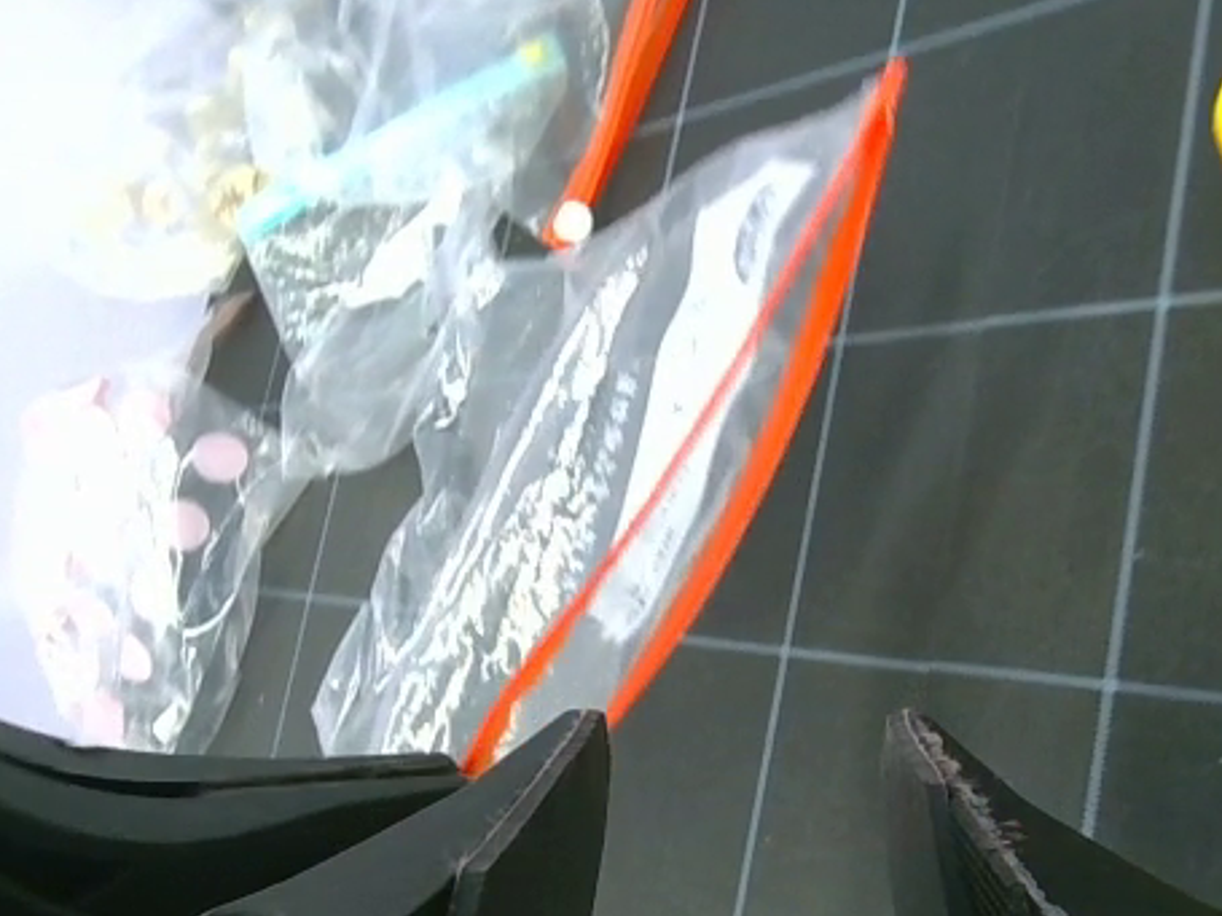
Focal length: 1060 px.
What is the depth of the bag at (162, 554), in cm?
54.3
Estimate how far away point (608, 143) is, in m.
0.44
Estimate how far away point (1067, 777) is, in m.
0.28
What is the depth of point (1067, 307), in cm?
30.7
